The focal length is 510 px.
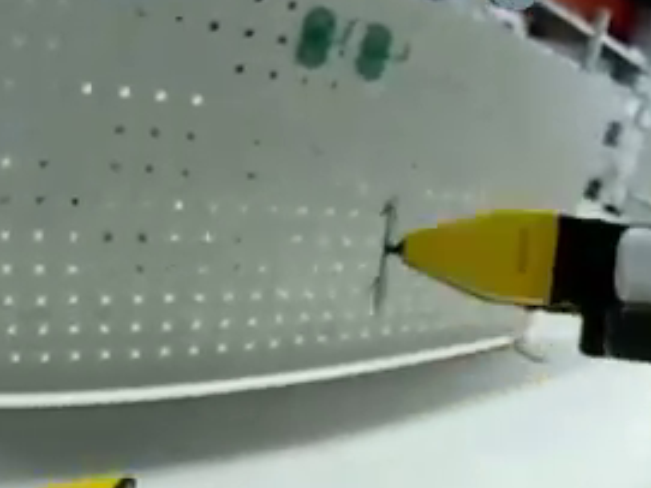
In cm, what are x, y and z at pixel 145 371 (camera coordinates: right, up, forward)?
(-15.6, -10.7, 41.0)

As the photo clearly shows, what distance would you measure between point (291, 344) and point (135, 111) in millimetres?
258

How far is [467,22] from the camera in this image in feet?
1.331

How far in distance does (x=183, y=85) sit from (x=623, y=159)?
4713 mm

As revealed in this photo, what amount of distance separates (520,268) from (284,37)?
0.270 meters

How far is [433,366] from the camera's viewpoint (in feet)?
1.891

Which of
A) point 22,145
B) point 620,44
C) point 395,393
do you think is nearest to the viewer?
point 22,145

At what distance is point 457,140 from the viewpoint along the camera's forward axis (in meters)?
0.460

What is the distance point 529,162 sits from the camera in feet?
1.721

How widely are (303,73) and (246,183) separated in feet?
0.303

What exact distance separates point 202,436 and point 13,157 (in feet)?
0.852

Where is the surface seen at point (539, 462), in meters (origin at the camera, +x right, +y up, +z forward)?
(0.204, -0.218, 0.439)

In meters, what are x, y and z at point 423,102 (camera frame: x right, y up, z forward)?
(0.083, 0.122, 0.422)

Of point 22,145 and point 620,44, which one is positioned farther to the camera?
point 620,44

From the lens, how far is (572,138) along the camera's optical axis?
21.52 inches

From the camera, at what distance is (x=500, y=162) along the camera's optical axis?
501 mm

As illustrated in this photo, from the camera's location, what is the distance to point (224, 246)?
1.299 feet

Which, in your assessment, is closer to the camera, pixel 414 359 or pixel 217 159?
pixel 217 159

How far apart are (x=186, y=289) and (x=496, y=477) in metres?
0.316

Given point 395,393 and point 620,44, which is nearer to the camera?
point 395,393

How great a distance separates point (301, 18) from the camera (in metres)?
0.341

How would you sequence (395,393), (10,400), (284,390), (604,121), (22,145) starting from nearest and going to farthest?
(22,145) → (10,400) → (284,390) → (395,393) → (604,121)

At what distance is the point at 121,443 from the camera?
0.364 metres
